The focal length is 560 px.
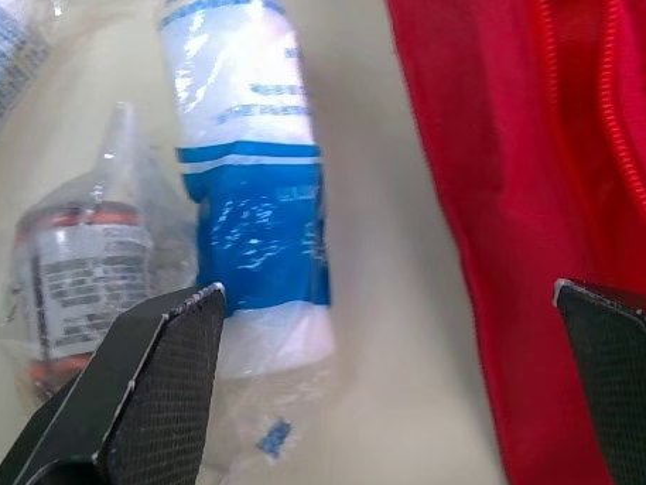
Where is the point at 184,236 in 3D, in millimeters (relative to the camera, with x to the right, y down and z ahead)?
(-33, -1, 133)

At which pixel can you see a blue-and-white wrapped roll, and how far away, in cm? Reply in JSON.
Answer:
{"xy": [249, 202], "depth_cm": 11.3}

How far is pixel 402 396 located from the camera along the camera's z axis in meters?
0.130

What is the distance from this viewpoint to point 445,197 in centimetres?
14.0

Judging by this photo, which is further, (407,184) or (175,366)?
(407,184)

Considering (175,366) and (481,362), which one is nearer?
(175,366)

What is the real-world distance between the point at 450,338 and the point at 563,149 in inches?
1.99

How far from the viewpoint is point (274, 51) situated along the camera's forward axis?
125 millimetres

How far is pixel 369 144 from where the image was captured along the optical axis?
14.4cm

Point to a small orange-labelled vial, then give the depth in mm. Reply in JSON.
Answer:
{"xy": [91, 272], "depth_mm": 115}

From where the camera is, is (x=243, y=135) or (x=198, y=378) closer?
(x=198, y=378)

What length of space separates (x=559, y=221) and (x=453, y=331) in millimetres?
36

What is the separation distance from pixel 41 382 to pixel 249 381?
1.66 inches

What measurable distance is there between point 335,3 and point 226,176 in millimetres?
68

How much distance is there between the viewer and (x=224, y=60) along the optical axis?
0.123m

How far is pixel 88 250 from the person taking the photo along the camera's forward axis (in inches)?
4.59

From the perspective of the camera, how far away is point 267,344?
0.109 m

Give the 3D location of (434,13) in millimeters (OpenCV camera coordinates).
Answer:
(28, -58, 142)

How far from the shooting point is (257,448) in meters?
0.113
